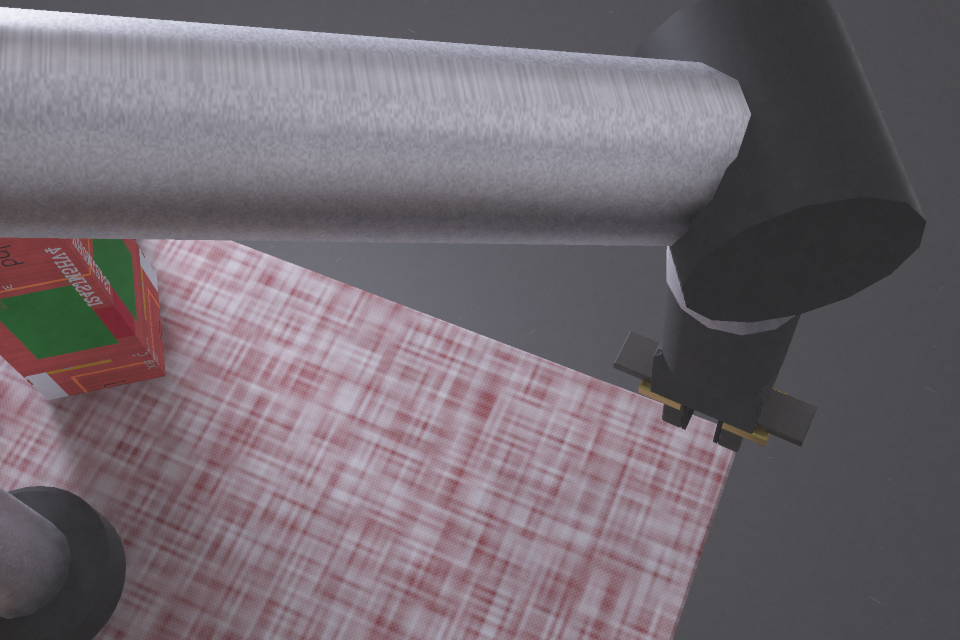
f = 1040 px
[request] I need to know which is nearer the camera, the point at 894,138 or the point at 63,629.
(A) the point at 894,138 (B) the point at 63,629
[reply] B
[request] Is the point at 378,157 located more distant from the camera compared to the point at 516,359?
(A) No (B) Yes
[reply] A
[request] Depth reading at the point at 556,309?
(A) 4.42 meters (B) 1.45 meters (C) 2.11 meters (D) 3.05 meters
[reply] B
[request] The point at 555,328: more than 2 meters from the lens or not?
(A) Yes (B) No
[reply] B
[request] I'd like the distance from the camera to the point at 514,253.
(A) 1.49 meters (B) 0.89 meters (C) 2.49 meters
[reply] A
